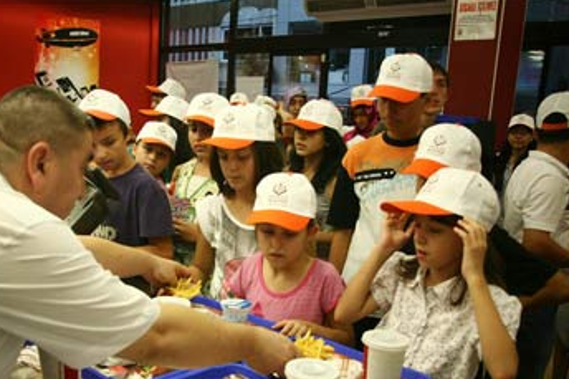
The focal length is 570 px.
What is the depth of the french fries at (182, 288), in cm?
195.3
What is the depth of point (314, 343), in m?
1.502
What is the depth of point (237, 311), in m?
1.644
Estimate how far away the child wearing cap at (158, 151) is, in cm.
325.2
